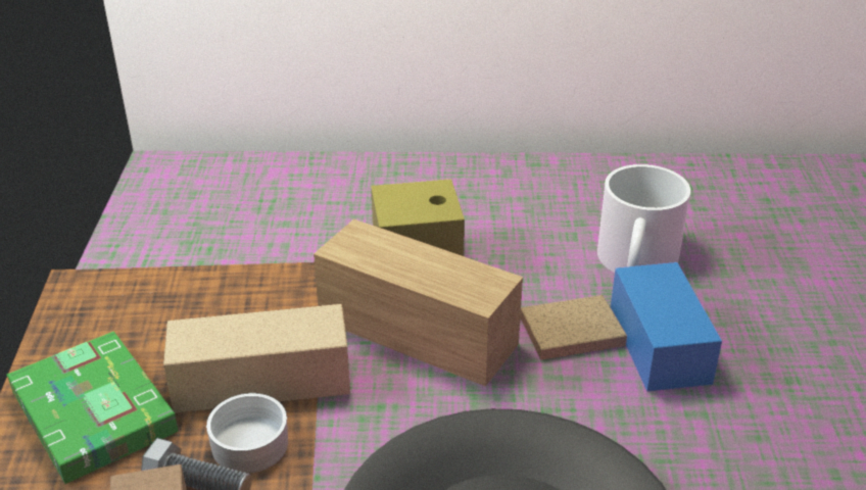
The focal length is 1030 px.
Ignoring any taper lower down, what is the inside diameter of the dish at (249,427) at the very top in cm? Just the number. 5.3
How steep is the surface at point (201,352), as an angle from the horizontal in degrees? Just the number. 0
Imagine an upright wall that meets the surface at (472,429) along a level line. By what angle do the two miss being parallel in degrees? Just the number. 70
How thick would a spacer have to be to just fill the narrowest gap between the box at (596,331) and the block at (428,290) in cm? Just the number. 1.1
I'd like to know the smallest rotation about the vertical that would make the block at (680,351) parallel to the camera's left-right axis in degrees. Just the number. 82
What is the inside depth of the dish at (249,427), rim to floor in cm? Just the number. 2.2
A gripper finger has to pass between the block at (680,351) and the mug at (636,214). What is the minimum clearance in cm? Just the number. 0.8
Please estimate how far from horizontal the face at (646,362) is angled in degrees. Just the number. 89
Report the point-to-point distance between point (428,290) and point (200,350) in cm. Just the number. 18.0
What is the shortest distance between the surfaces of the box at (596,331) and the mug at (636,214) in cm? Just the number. 2.9
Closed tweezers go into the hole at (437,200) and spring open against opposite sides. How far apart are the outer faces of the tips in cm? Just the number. 1.6
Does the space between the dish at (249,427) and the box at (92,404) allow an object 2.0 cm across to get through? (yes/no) Yes
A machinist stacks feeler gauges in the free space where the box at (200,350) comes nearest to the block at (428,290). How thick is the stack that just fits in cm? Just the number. 2.2
